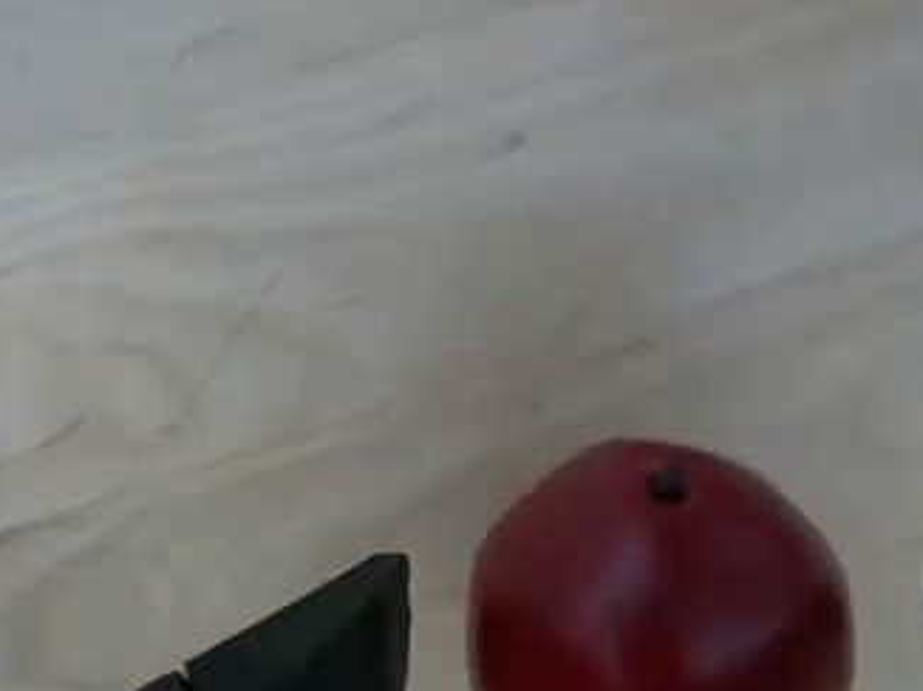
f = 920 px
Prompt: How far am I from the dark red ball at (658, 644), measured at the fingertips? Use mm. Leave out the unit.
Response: 17

